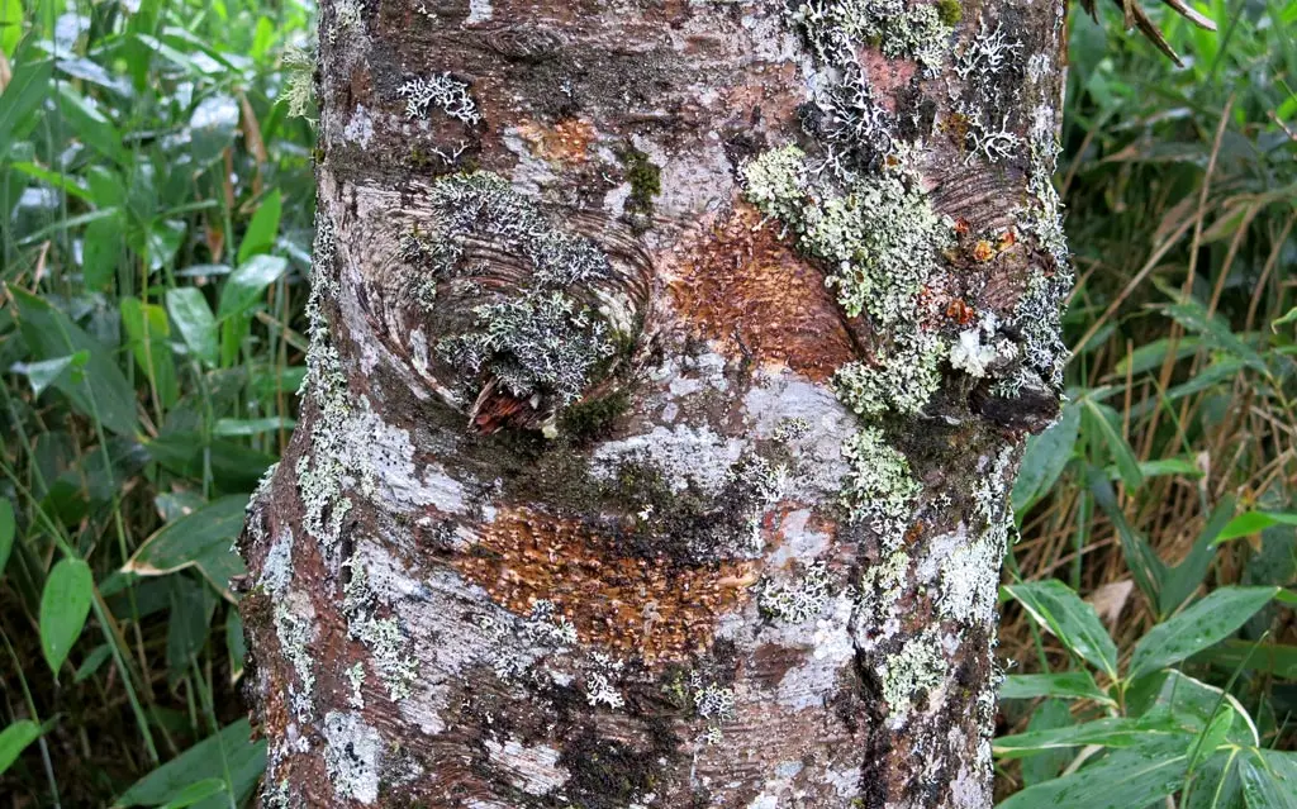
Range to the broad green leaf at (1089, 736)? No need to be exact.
754 millimetres.
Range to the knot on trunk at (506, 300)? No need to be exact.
613 millimetres.
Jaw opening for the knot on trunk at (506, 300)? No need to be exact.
109 millimetres.
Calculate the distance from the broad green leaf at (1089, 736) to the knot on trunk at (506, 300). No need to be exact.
348 millimetres.
